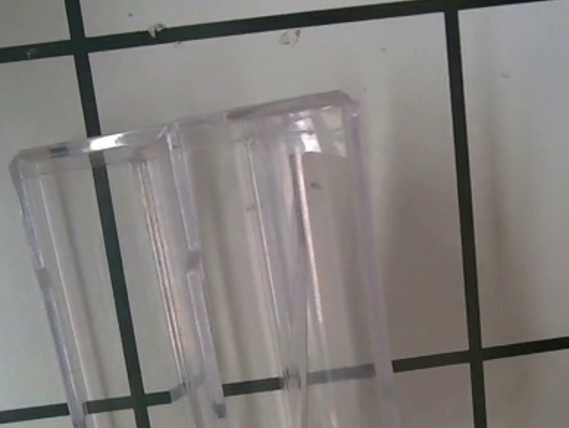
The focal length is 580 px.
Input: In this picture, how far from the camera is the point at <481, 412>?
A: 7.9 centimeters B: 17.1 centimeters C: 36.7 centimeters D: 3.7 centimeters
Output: B
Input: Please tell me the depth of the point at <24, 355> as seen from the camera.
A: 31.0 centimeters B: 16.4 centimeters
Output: B
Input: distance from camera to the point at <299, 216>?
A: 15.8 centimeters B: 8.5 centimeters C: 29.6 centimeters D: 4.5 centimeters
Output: A
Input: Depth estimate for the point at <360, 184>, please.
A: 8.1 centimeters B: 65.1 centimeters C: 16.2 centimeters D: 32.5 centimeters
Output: C
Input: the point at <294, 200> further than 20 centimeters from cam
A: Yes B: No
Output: B
